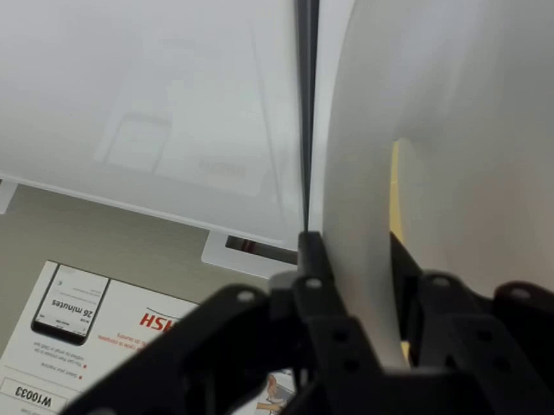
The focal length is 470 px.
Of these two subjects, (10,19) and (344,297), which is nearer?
(344,297)

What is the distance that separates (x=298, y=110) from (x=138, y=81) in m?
0.16

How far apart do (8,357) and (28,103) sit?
630 mm

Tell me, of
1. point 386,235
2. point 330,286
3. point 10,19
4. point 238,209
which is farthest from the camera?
point 238,209

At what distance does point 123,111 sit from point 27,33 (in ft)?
0.41

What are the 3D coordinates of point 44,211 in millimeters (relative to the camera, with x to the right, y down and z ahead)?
(-532, 9, 1066)

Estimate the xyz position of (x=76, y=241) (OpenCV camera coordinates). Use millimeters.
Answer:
(-447, 77, 1041)

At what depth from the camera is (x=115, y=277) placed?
3.330 ft

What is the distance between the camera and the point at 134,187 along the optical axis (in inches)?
30.59

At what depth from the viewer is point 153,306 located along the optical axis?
99.4cm

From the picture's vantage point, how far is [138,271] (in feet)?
3.35

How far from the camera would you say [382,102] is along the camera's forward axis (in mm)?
153

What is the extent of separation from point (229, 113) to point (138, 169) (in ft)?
0.88

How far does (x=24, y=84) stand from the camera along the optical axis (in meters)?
0.53

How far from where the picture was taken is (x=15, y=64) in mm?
498

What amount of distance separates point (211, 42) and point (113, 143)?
0.30 m

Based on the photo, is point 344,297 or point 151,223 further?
point 151,223

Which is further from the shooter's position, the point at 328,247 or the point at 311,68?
the point at 311,68

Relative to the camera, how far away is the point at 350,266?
0.14 metres

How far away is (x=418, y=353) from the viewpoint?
128mm

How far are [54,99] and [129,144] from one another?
106mm

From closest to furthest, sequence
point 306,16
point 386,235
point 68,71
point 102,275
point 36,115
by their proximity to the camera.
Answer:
point 386,235 < point 306,16 < point 68,71 < point 36,115 < point 102,275

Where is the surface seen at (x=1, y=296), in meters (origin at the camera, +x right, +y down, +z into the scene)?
(-0.593, 0.192, 0.999)
